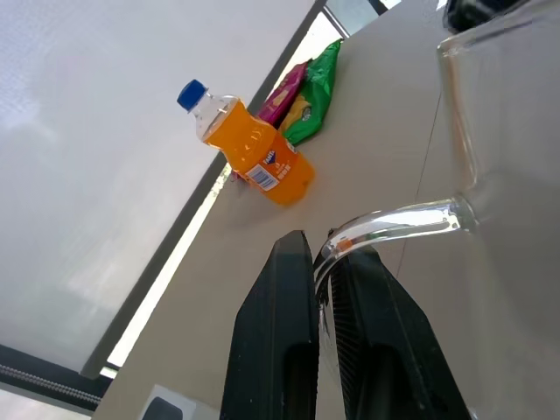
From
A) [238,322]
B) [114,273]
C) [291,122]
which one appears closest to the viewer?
[238,322]

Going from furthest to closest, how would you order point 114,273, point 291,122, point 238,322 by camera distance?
point 114,273, point 291,122, point 238,322

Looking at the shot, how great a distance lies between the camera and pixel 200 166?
28.69 inches

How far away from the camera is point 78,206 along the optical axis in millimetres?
583

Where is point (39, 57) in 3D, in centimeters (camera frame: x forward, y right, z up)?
(56.1, -39.7, 25.7)

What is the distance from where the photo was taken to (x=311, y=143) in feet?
1.462

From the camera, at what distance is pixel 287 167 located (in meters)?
0.360

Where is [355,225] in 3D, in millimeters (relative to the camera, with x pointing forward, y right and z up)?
(83, 18, -3)

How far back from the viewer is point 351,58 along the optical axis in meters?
0.524

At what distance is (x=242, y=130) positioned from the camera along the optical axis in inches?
13.36

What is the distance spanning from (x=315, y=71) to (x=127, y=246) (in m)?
0.445

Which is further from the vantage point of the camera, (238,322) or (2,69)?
(2,69)

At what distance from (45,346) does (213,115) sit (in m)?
0.477

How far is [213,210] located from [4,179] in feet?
1.055

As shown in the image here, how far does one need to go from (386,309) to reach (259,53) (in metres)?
0.897

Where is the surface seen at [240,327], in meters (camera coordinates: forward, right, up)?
(0.065, -0.008, -0.022)

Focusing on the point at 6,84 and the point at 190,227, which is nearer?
the point at 6,84

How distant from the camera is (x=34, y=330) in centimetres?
53.1

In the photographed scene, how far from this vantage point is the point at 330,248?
81 millimetres

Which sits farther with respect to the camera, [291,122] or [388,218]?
[291,122]

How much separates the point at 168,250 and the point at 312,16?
806 mm

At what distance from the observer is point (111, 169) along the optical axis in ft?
2.032

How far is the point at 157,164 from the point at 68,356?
14.39 inches
